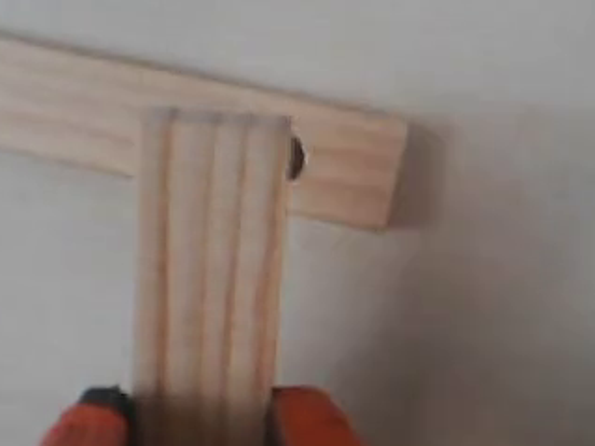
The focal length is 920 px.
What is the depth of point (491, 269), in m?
0.144
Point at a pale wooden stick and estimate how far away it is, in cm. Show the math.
Position in the image: (213, 170)
Opposite edges: (138, 403), (263, 411)
Apparent size = √((263 - 138)² + (411 - 403)²) = 125 px
Real size ≈ 1.4 cm
Depth = focal length × real size / apparent size = 920 × 1.4 / 125 = 10.3 cm
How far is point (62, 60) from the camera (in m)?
0.142
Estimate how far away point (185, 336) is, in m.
0.103
